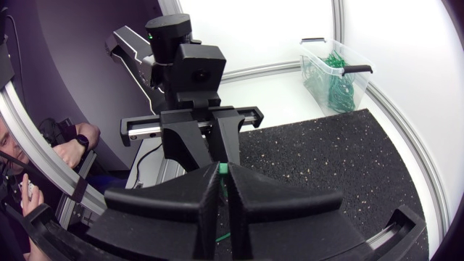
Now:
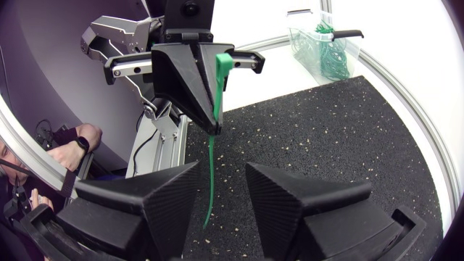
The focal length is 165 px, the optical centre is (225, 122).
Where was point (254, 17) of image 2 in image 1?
[269, 40]
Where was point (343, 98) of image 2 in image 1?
[346, 131]
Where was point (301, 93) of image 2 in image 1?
[306, 123]
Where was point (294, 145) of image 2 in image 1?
[295, 173]
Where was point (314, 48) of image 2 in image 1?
[323, 79]
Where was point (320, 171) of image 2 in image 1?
hidden
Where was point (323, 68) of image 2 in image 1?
[330, 99]
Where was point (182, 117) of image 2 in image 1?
hidden
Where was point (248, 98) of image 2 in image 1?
hidden
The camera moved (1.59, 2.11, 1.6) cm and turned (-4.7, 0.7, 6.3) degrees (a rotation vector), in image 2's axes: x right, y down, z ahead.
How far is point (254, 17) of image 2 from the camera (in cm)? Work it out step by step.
Match in image 1: (269, 40)
Lens distortion: too large to triangulate
Depth by eye ≈ 60.7 cm
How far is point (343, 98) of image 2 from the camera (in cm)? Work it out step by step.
Match in image 1: (346, 131)
Lens distortion: too large to triangulate
Depth by eye ≈ 35.8 cm
